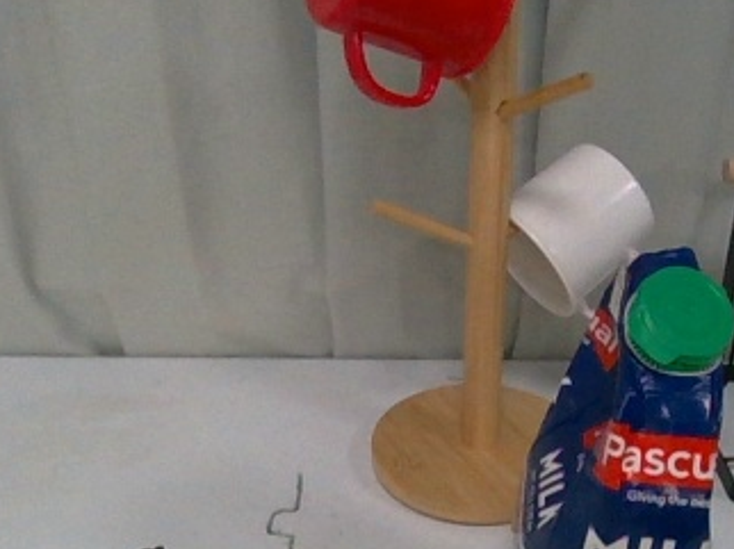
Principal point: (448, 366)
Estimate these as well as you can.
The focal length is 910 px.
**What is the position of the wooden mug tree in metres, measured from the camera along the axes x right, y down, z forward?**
[0.002, 0.045, 0.527]

